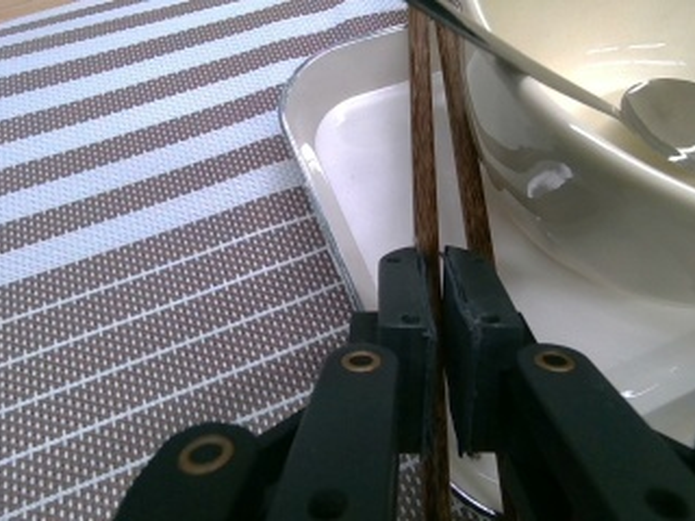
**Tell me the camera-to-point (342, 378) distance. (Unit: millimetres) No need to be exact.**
65

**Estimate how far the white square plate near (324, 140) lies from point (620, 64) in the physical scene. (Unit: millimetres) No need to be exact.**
94

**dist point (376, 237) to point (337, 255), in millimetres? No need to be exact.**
19

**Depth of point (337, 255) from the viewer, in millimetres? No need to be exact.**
124

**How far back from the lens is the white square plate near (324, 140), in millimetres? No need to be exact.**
157

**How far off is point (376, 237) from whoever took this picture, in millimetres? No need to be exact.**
139

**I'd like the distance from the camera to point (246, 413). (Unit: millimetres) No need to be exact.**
119

